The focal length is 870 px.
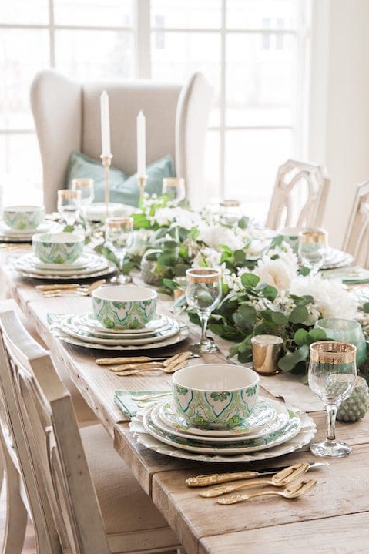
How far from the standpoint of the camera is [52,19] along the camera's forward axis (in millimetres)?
4187

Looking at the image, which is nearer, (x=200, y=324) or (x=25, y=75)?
(x=200, y=324)

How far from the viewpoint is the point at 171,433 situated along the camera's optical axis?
117 centimetres

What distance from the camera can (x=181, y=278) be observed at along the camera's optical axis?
6.55ft

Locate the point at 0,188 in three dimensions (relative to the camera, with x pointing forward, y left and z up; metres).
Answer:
(4.29, 0.91, 0.44)

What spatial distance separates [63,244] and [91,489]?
1263 millimetres

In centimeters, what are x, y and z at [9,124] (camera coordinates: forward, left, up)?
(424, 86, 75)

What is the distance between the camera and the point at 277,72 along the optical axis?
465 cm

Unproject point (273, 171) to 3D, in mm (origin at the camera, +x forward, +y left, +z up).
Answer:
(4747, -487, 581)

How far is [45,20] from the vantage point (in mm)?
4188

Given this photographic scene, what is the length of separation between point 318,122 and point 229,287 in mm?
3041

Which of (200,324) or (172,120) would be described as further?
(172,120)

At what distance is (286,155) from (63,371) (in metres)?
2.76

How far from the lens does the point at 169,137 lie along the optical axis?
13.5 ft

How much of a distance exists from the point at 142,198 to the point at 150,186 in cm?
132

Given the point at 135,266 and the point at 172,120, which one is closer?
the point at 135,266

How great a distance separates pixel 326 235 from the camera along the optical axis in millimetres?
2100

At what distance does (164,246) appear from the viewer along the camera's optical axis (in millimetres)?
2114

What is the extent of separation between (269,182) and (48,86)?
4.71 ft

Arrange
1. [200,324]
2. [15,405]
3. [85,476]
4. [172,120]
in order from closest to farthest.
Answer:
[85,476]
[15,405]
[200,324]
[172,120]

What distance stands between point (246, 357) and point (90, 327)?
31 cm

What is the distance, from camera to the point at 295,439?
1176 millimetres

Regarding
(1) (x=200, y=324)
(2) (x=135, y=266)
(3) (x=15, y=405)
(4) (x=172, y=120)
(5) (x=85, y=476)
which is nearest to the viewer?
(5) (x=85, y=476)
